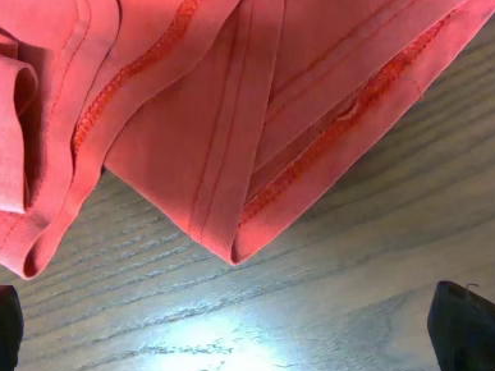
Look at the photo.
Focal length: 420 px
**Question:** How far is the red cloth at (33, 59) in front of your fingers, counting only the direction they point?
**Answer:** 10.2 centimeters from the fingertips.

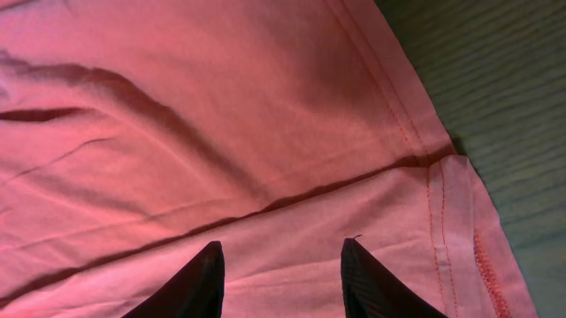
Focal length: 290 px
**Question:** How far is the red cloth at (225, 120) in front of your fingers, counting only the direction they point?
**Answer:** 9.2 centimeters from the fingertips.

